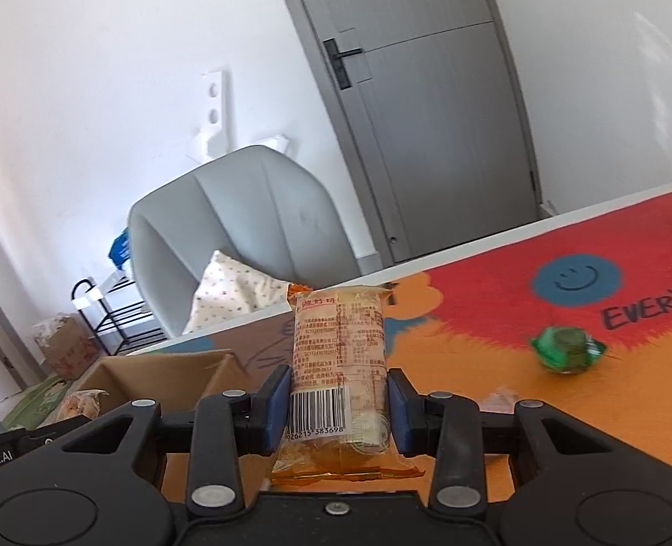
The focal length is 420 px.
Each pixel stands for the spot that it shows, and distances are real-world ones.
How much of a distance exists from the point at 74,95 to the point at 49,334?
136.4cm

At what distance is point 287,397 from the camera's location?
11.8 cm

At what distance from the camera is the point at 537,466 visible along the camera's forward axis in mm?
64

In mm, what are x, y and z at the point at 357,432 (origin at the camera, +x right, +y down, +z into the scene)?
(6, 44, 109)

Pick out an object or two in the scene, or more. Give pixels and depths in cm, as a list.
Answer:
- orange cracker pack (339, 371): 12.4 cm
- colourful table mat (493, 354): 31.7 cm
- green wrapped sweet (569, 349): 24.9 cm

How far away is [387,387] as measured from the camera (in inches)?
4.71

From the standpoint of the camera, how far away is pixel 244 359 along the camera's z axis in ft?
1.44

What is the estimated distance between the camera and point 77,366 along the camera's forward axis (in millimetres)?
2117

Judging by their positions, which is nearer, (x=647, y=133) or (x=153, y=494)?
(x=153, y=494)

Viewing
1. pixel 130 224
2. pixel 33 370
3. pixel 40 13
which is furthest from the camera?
pixel 33 370

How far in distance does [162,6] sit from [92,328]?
1674 mm

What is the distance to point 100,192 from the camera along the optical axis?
6.125ft

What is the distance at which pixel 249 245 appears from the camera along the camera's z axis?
91.8cm

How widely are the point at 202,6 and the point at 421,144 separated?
1149mm

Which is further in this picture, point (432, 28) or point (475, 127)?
point (475, 127)

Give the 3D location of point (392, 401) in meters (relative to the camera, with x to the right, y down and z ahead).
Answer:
(0.016, 0.035, 0.111)

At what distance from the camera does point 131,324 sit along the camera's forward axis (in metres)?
2.19

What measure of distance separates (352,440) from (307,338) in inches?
1.60
